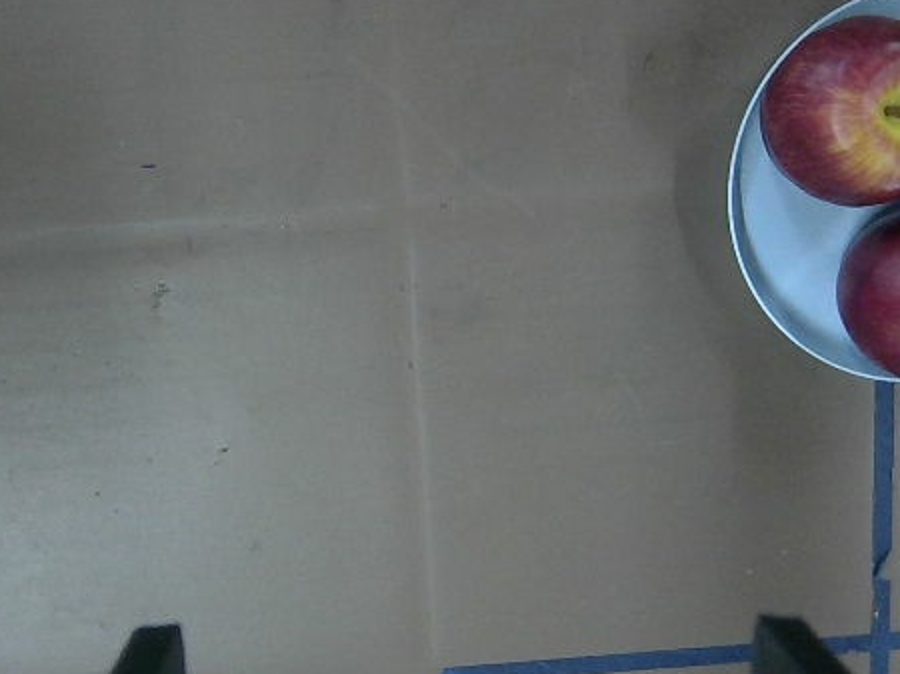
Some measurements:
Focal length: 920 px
To close up the packing gap between the gripper and the apple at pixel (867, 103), which direction should the apple be pushed, as seen from the camera, right or left?
Answer: left
Which way should a virtual pan shift the view, right or left, so that the apple drifts toward the edge?
Answer: left
Trimming one side off the image so that the plate at pixel (793, 237) stays in, which side goes, the right or left?
Answer: left
